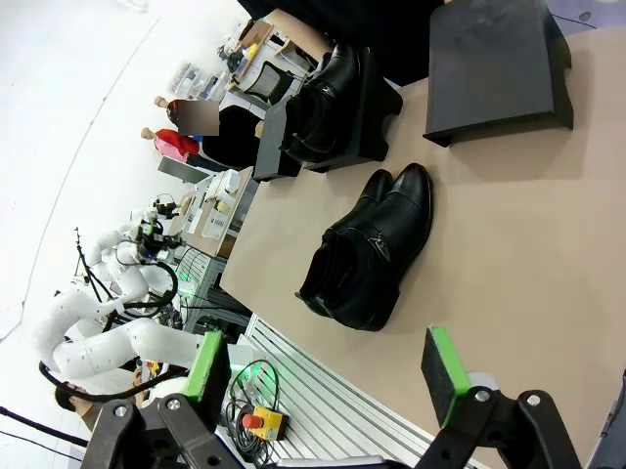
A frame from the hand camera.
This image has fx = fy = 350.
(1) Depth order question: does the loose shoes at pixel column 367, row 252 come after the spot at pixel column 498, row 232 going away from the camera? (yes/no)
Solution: yes
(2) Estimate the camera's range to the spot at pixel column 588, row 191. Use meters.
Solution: 0.306 meters
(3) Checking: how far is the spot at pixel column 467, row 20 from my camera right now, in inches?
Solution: 16.8 inches
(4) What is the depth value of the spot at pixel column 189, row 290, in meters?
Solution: 2.226 meters
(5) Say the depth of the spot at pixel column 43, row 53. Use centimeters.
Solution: 387.5 centimeters
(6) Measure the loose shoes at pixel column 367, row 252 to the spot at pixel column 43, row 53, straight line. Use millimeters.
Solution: 6352 millimeters
